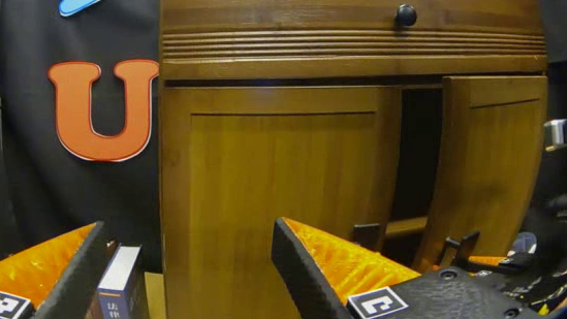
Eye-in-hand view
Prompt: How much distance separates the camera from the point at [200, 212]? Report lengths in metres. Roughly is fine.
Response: 0.38m

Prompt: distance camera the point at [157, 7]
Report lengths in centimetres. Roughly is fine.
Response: 67cm

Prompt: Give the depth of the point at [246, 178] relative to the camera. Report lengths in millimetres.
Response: 371mm

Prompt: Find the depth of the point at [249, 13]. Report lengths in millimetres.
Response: 318mm

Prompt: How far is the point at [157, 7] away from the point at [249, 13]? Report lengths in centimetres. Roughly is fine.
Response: 50cm

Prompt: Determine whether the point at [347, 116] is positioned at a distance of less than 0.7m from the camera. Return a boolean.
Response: true

